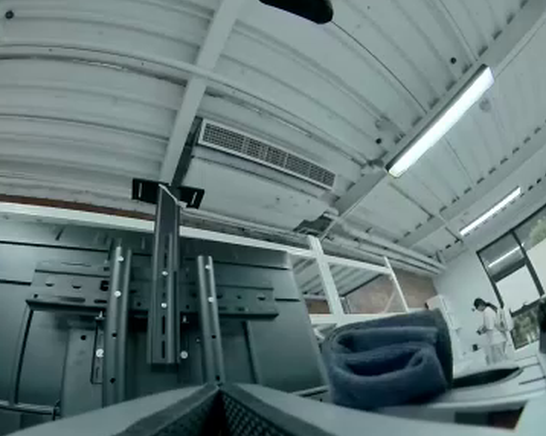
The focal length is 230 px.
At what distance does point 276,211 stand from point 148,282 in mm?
1747

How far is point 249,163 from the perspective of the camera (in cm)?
179.1

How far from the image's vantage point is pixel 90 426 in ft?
0.135

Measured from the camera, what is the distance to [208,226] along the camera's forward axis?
2.064 meters

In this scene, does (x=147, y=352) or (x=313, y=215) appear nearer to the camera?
(x=147, y=352)

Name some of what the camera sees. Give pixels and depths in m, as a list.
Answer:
- TV stand (165,298): 0.486 m

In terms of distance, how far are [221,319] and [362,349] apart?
20.09 inches

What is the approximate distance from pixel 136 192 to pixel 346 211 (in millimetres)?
2313

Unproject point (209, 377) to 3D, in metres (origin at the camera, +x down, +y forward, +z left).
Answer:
(0.325, 0.384, 0.117)

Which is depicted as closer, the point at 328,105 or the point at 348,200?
the point at 328,105

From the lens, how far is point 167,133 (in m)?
1.690

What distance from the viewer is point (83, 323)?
38.3cm

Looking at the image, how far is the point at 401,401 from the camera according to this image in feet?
0.289

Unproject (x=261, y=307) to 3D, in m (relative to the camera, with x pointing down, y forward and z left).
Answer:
(0.250, 0.619, 0.026)

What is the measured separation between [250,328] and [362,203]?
231.3 cm

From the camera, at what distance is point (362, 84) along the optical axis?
1.799 meters

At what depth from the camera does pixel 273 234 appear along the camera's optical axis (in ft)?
7.713

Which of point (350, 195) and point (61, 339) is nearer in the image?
point (61, 339)
